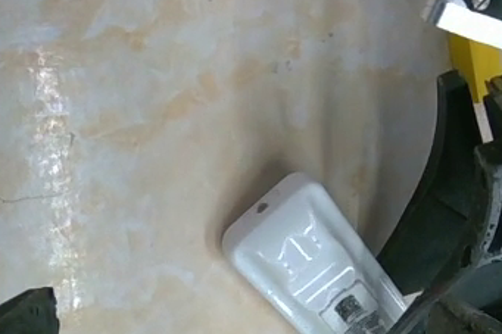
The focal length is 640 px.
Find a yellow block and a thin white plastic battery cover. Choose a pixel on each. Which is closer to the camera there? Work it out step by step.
Yellow block: at (474, 58), depth ≈ 32.8 cm
Thin white plastic battery cover: at (292, 243), depth ≈ 27.0 cm
Depths: 27.0 < 32.8
Closer: thin white plastic battery cover
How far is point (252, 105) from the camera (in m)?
0.26
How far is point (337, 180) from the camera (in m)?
0.30
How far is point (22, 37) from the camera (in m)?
0.20
